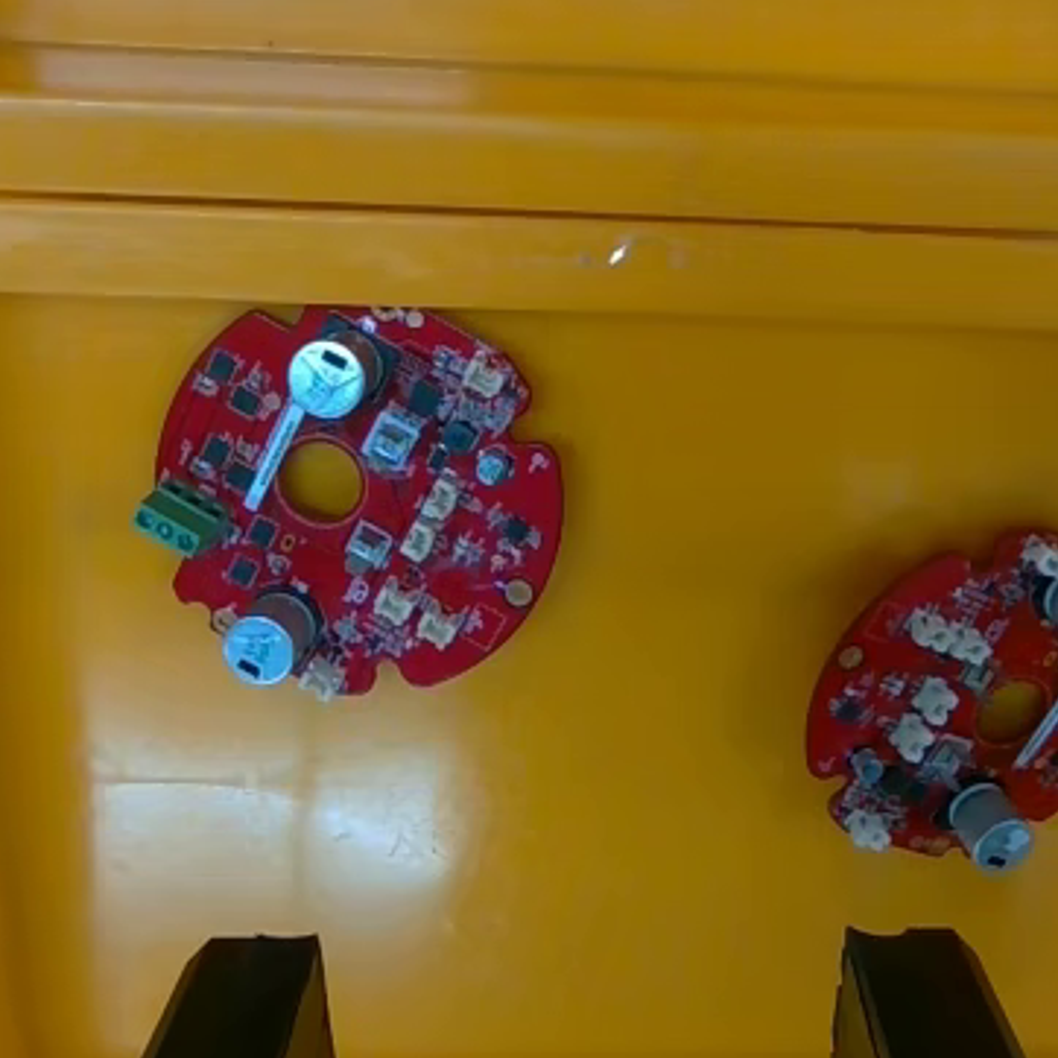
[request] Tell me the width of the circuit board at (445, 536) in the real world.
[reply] Roughly 3.6in.
